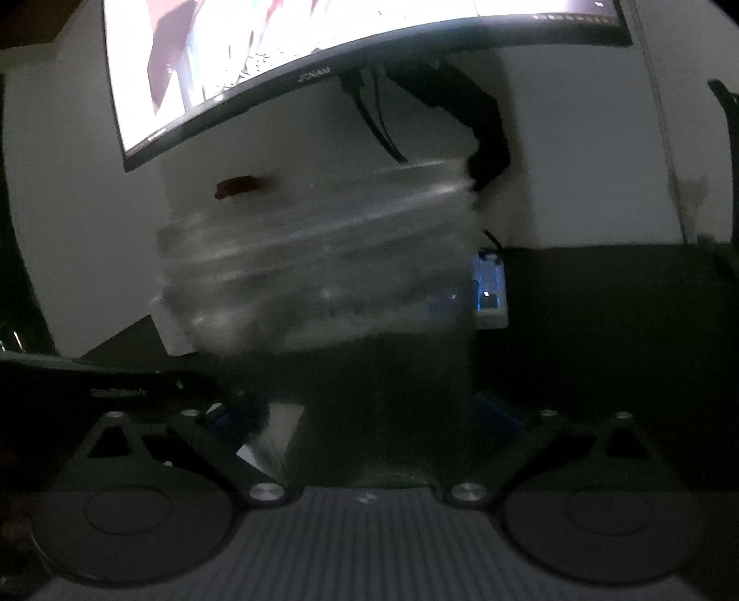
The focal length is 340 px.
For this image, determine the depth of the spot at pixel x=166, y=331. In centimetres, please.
37.3 cm.
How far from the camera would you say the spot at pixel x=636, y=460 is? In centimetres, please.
5.3 cm.
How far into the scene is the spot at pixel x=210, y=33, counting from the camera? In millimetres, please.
263 mm.
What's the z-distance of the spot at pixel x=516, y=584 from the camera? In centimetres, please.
3.3 cm.
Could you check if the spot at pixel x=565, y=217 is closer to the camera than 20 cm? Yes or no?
No.
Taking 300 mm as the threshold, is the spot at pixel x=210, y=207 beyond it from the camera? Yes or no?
Yes.
